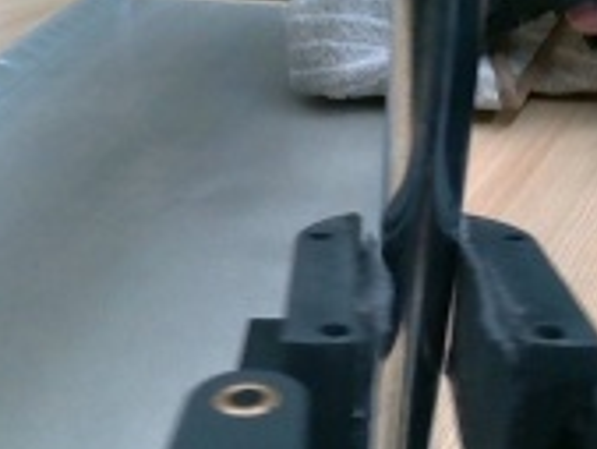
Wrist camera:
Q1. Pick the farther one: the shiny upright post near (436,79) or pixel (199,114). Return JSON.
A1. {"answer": "pixel (199,114)"}

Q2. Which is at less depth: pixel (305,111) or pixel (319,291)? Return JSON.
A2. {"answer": "pixel (319,291)"}

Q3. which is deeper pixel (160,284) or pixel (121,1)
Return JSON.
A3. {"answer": "pixel (121,1)"}

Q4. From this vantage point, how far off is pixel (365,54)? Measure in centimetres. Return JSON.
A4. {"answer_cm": 40}

